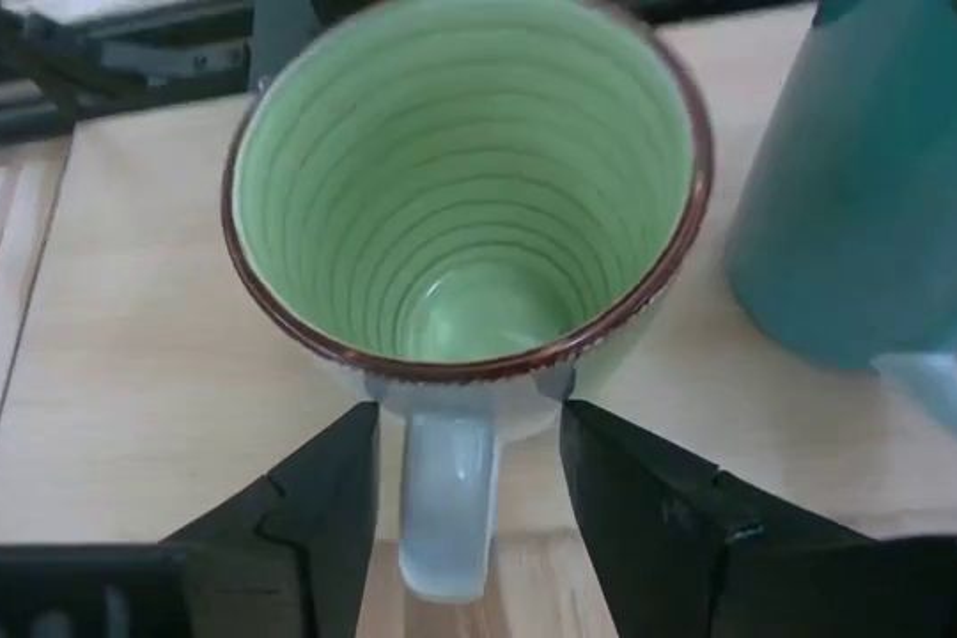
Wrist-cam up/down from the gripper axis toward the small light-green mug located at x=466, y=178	up
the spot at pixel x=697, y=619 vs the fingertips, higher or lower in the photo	lower
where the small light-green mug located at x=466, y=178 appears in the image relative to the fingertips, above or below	above
